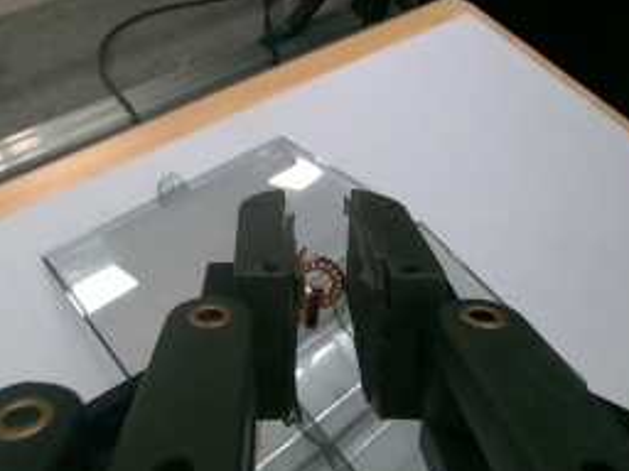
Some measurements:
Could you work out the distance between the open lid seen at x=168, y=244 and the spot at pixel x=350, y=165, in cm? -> 14.9 cm
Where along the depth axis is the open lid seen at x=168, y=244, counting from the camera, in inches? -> 12.5 in
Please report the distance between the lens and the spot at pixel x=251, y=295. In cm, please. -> 8.2 cm
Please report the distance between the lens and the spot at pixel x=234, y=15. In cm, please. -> 148.8 cm
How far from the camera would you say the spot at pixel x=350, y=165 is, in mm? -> 395 mm
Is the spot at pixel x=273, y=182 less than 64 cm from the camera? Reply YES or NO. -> YES
